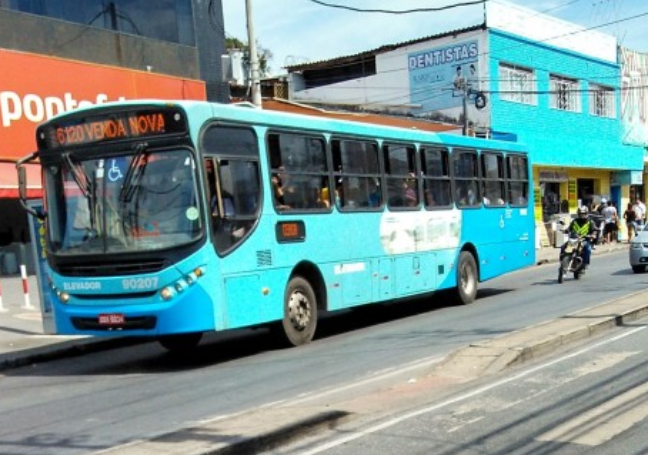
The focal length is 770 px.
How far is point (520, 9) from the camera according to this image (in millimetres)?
34033

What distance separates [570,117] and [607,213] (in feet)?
20.3

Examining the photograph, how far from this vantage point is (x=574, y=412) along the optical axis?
667cm

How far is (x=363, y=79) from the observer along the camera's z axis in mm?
36749

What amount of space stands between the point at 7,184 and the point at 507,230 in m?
12.9

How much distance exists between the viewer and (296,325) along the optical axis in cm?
1138

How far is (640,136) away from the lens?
44.7 metres

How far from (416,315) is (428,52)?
21.6m

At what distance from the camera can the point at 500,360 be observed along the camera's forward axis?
8.75 meters

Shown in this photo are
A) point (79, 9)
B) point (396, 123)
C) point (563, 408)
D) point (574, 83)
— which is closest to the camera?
point (563, 408)

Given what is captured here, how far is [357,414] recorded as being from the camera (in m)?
6.87

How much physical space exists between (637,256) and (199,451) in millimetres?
16050

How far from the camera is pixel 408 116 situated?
31.9m

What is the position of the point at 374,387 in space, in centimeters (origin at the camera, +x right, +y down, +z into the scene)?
(54, 169, 813)

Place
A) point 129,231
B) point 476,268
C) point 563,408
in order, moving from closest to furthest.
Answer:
point 563,408 < point 129,231 < point 476,268

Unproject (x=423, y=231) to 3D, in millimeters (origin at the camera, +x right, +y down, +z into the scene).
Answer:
(1826, 83, 14342)

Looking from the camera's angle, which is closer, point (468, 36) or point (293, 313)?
point (293, 313)

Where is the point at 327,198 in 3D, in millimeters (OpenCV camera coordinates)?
(53, -442, 12111)

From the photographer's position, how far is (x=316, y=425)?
21.1 feet

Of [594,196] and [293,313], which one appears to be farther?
[594,196]

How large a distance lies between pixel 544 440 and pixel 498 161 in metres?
12.0

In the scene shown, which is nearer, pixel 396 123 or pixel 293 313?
pixel 293 313

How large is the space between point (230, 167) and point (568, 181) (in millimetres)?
32006
